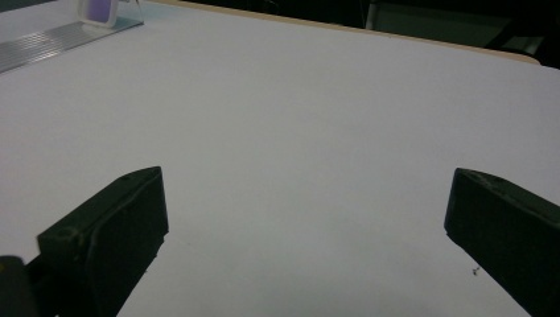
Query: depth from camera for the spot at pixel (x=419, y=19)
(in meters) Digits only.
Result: 1.484
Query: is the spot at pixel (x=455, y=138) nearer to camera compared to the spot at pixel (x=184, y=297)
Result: no
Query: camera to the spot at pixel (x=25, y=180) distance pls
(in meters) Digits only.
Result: 0.194
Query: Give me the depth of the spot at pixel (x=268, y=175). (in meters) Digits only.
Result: 0.199
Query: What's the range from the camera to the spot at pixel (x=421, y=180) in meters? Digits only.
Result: 0.195
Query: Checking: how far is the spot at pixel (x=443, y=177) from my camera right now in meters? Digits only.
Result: 0.198
